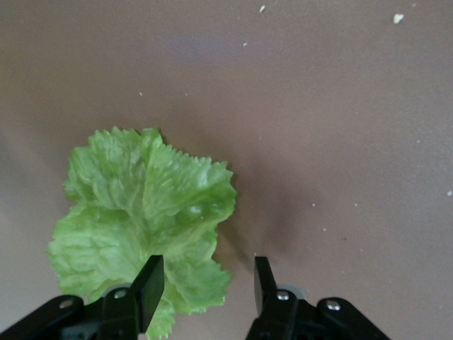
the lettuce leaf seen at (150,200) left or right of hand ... left
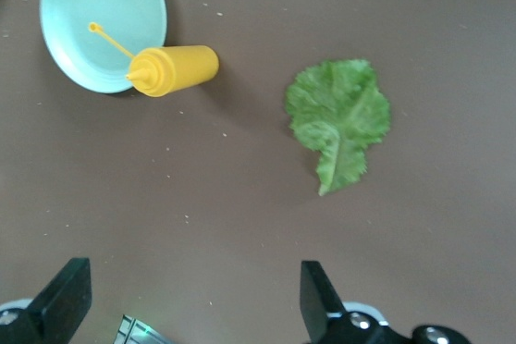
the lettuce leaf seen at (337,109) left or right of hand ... right
